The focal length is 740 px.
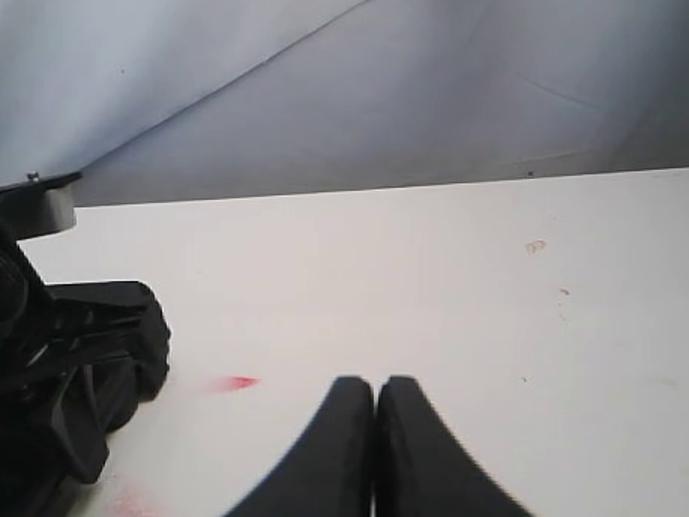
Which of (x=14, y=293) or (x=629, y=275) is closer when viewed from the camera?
(x=14, y=293)

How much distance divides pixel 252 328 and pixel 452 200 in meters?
0.236

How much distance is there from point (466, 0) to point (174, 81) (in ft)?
1.235

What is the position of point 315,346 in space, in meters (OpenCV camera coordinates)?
(-0.019, 0.058, 0.491)

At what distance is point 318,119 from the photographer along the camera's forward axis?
962 millimetres

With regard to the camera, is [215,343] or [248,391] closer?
[248,391]

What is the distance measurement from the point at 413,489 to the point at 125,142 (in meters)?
0.987

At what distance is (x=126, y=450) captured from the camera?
427 mm

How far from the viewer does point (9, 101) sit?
0.988 m

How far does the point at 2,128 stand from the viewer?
1.009 m

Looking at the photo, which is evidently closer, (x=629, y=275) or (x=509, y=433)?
(x=509, y=433)

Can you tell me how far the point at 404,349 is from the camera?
47.5cm

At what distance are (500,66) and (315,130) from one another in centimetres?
24.7

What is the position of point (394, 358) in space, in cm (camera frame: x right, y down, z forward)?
(3.2, 6.3, 46.8)

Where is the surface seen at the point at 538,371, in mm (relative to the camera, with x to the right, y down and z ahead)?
(115, 68, 438)

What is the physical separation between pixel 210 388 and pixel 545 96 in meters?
0.626

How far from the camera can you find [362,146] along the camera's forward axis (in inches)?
38.41

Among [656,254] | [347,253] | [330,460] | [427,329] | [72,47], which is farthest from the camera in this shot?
[72,47]

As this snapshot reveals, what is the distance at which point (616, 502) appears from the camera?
348 millimetres

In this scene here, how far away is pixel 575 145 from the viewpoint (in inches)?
37.16

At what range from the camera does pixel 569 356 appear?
0.447 metres

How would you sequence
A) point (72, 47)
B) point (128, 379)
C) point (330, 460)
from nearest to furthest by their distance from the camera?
point (330, 460) → point (128, 379) → point (72, 47)

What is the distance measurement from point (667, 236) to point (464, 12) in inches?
17.02
